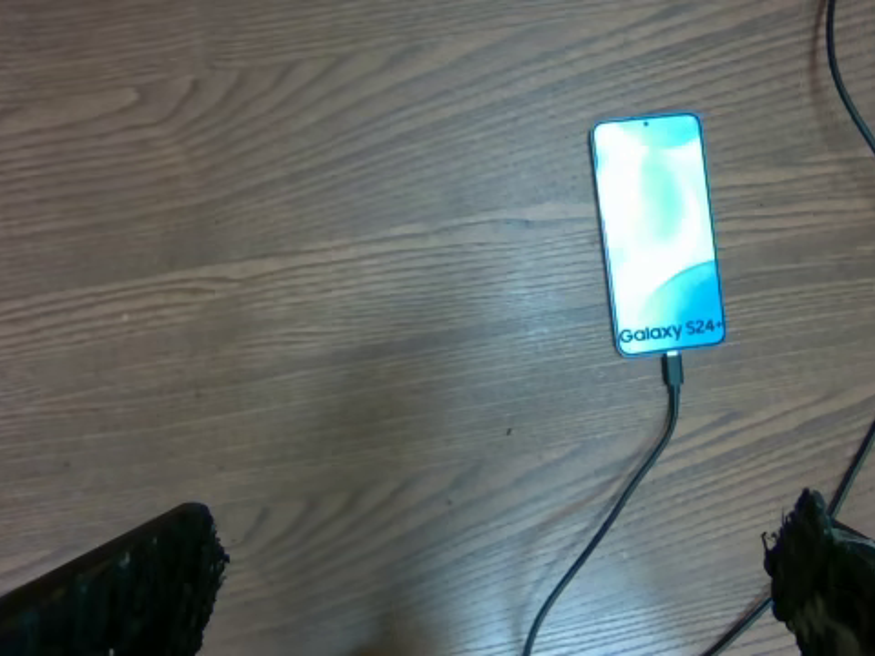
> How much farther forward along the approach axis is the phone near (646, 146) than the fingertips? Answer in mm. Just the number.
339
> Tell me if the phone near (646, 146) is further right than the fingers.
Yes
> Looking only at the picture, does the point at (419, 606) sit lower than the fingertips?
Yes
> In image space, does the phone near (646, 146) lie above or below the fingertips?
Above
